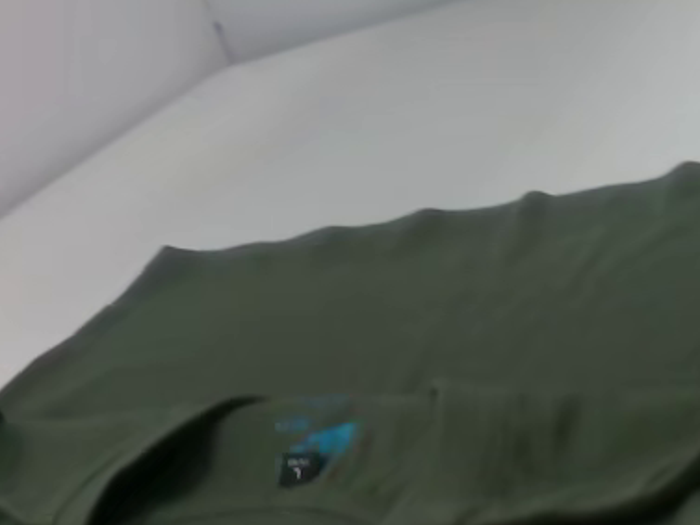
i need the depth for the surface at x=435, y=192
0.659 metres
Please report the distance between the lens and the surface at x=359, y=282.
0.578 metres
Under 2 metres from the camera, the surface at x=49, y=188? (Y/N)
Y
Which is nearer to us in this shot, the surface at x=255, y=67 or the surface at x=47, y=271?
the surface at x=47, y=271
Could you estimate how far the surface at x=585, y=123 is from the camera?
0.659 metres
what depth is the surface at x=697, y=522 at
0.308 metres
